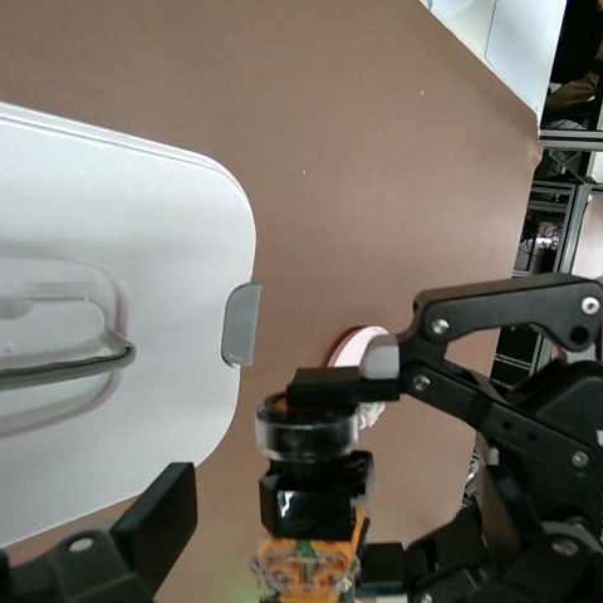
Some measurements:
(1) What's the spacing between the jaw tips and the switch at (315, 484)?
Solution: about 1 cm
